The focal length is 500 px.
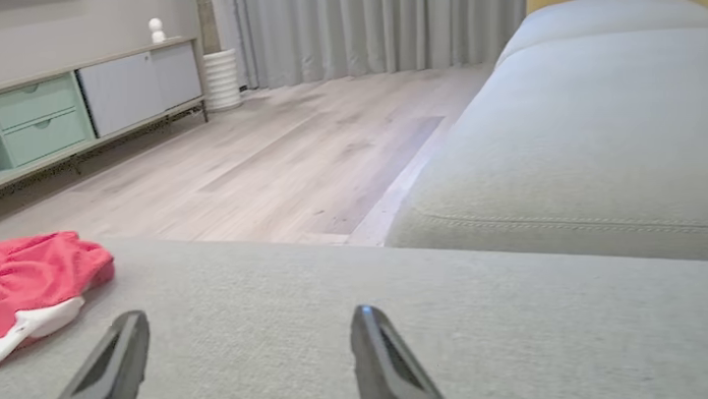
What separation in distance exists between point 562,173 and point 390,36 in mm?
3264

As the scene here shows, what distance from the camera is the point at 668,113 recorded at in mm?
686

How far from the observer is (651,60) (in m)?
1.00

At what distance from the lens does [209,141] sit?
2.60 metres

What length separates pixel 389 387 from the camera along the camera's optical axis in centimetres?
8.3

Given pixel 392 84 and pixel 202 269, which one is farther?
pixel 392 84

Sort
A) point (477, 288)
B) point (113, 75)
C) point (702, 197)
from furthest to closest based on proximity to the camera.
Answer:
point (113, 75) > point (702, 197) > point (477, 288)

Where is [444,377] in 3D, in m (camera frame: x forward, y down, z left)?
(0.250, 0.087, -0.044)

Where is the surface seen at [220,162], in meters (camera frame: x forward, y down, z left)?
(2.180, -0.168, 0.579)

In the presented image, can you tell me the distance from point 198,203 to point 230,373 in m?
1.53

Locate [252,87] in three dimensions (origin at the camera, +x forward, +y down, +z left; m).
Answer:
(4.061, -0.881, 0.799)

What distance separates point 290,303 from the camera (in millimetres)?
333

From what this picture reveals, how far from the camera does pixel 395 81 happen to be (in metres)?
3.35

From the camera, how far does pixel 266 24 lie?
3890 millimetres

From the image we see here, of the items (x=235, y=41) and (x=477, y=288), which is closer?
(x=477, y=288)

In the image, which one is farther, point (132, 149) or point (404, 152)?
point (132, 149)

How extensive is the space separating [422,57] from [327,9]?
739 mm

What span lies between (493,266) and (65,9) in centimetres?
281.5

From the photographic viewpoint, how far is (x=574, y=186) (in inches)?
22.03

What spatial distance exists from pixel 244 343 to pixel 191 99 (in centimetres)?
285.7

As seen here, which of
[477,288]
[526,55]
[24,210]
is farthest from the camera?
[24,210]

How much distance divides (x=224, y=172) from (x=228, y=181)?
0.409 ft

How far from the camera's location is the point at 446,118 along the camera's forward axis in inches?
92.07
